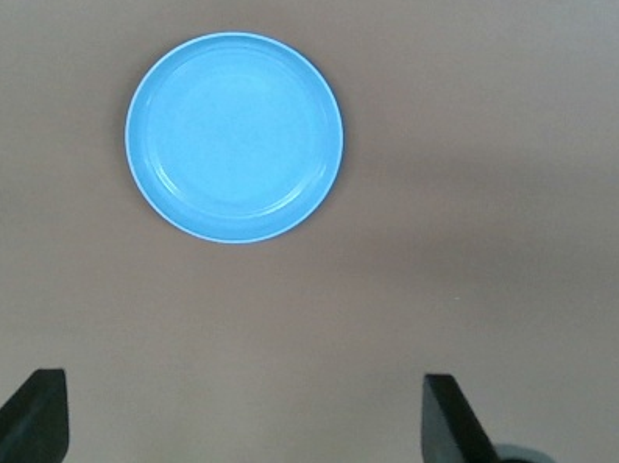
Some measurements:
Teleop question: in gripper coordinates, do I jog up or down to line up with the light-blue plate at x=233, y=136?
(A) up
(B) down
A
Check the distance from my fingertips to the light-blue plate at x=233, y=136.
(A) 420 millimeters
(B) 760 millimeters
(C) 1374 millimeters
A
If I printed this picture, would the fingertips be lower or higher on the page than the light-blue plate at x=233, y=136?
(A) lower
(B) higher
A
